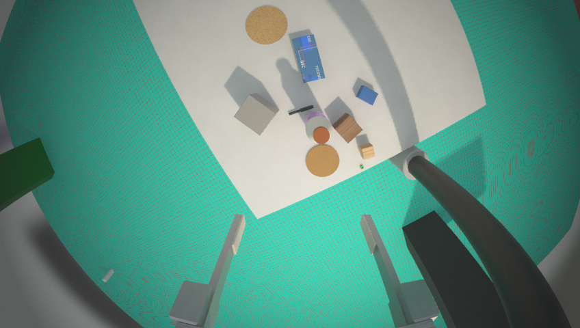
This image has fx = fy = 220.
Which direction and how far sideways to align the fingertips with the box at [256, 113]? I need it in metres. left: 0.090
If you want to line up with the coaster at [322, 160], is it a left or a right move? right
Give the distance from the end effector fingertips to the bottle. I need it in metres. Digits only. 0.274
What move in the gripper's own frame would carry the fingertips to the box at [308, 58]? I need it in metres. right: 0.023, up: 0.142, forward: 0.397
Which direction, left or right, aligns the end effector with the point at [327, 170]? right
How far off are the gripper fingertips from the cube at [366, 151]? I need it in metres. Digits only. 0.421
